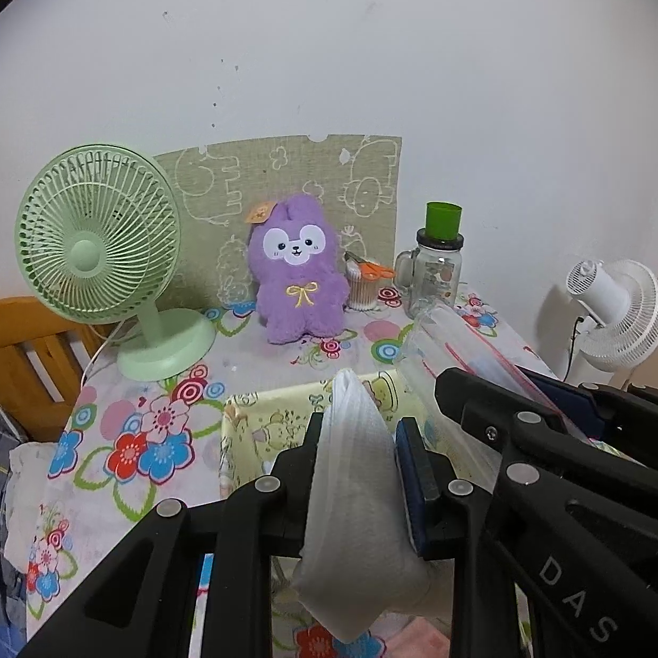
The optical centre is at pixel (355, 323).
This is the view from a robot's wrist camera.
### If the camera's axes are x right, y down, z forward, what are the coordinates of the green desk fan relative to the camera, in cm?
(-25.9, -11.7, 23.0)

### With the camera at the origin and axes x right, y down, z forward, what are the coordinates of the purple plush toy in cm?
(-8.1, -6.2, 44.9)

